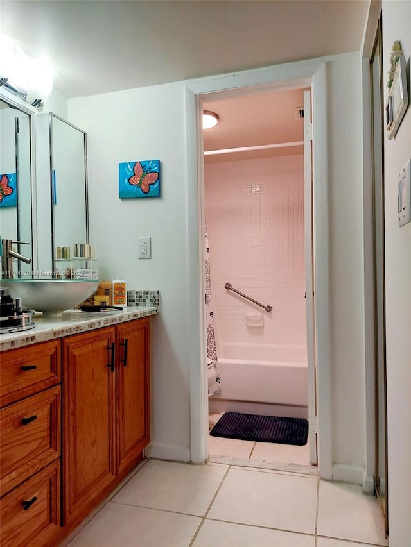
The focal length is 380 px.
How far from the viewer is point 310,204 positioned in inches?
78.3

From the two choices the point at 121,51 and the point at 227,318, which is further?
the point at 227,318

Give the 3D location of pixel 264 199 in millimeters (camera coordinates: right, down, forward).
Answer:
(539, -677, 3510)

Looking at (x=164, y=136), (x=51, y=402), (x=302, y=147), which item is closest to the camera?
(x=51, y=402)

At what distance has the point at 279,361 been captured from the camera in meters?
3.11

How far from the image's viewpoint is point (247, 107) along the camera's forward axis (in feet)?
7.92

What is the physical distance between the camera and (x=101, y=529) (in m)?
1.52

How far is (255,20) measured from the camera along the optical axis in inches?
62.2

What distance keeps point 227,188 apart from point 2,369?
2.83m

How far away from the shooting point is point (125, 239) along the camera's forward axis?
7.20 ft

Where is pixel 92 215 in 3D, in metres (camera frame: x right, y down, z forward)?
(-0.67, -0.34, 2.25)

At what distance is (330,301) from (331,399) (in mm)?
487

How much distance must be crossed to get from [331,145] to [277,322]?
1.95 metres

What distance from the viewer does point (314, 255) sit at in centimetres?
193

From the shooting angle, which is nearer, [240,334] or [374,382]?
[374,382]

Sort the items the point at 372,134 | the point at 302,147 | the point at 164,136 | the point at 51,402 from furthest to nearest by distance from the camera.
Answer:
the point at 302,147 > the point at 164,136 > the point at 372,134 > the point at 51,402

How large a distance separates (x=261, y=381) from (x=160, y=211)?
1446 mm

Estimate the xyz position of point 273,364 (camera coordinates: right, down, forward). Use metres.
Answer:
(0.49, 0.66, 2.76)

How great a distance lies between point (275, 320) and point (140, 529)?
89.0 inches

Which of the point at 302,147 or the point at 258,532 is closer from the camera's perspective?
the point at 258,532

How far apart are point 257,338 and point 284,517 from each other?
2.00 metres

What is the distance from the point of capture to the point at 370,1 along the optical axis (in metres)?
1.44

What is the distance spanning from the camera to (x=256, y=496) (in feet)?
5.74
